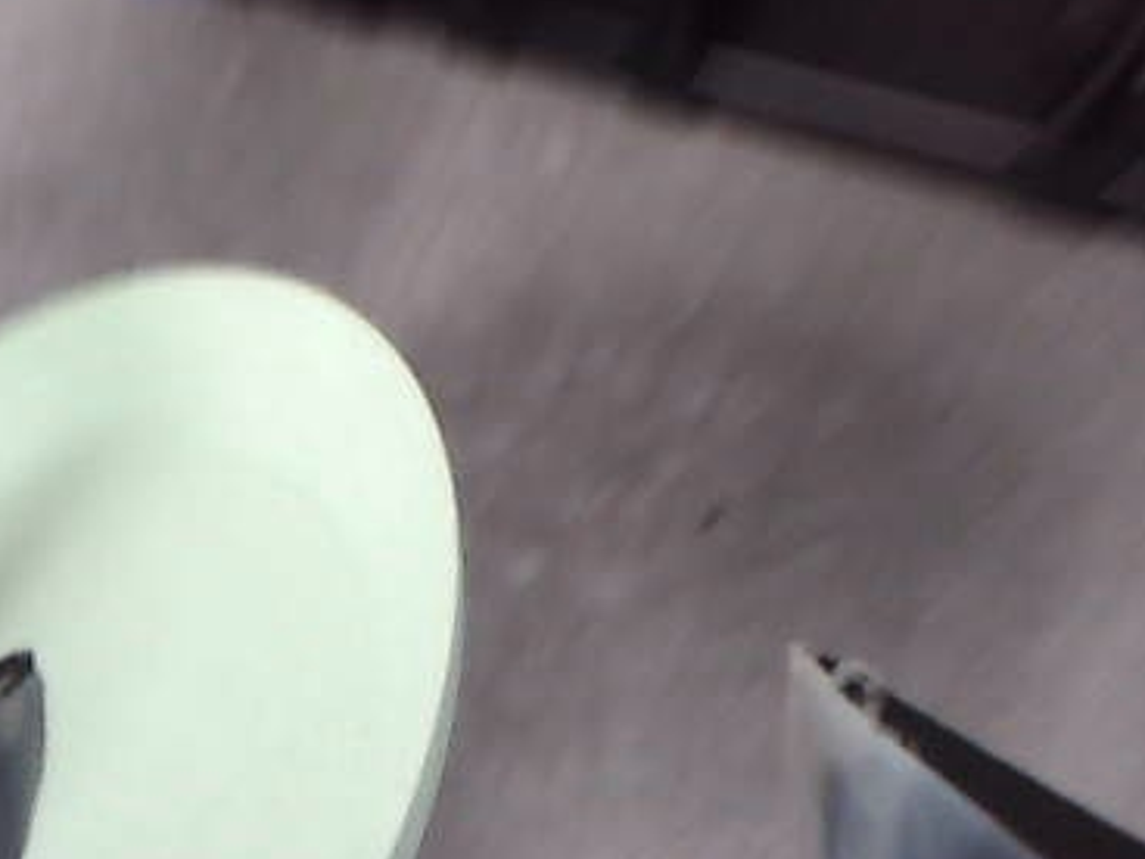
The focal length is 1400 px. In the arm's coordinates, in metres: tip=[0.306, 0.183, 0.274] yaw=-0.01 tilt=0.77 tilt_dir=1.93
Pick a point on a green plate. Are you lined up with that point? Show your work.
Green plate: pixel (175, 483)
Going straight down, the gripper lands at: (765, 836)
Offset right in the image ≈ -0.110 m
Offset up in the image ≈ 0.069 m
Image right, in the arm's axes = (cos(yaw), sin(yaw)) = (cos(-0.01), sin(-0.01)) = (1.000, -0.010)
Image up, in the arm's axes = (-sin(yaw), cos(yaw)) = (0.010, 1.000)
Move = offset right * image right + offset up * image up = -0.110 * (1.000, -0.010) + 0.069 * (0.010, 1.000) = (-0.109, 0.070) m
New position = tip + move = (0.306, 0.183) + (-0.109, 0.070) = (0.197, 0.253) m
Distance to move = sqrt((-0.109)^2 + 0.070^2) = 0.130 m
Lined up (within 0.02 m)? 0.130 >= 0.02, so no
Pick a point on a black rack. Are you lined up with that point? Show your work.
Black rack: pixel (1087, 1)
Going straight down, the gripper lands at: (765, 836)
Offset right in the image ≈ 0.102 m
Offset up in the image ≈ 0.212 m
Image right, in the arm's axes = (cos(yaw), sin(yaw)) = (cos(-0.01), sin(-0.01)) = (1.000, -0.010)
Image up, in the arm's axes = (-sin(yaw), cos(yaw)) = (0.010, 1.000)
Move = offset right * image right + offset up * image up = 0.102 * (1.000, -0.010) + 0.212 * (0.010, 1.000) = (0.104, 0.211) m
New position = tip + move = (0.306, 0.183) + (0.104, 0.211) = (0.410, 0.394) m
Distance to move = sqrt(0.104^2 + 0.211^2) = 0.235 m
Lined up (within 0.02 m)? 0.235 >= 0.02, so no
